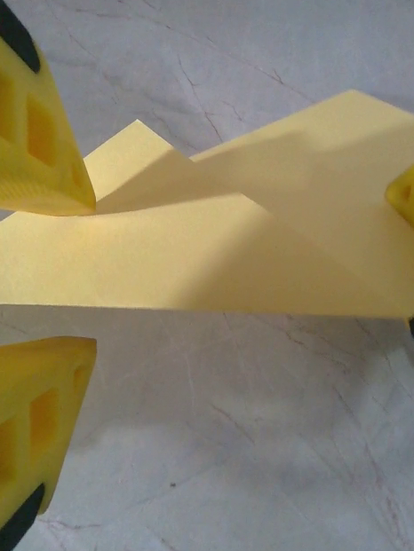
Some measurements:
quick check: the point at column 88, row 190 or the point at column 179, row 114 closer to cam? the point at column 88, row 190
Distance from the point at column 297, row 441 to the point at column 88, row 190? about 0.100 m
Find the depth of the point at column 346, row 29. about 0.167 m
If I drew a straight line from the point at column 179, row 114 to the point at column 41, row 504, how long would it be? about 0.131 m
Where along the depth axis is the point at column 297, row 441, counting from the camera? about 0.114 m
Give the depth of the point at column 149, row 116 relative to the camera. about 0.135 m
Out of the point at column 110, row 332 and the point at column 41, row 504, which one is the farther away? the point at column 110, row 332
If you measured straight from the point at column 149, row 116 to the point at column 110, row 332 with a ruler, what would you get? about 0.084 m
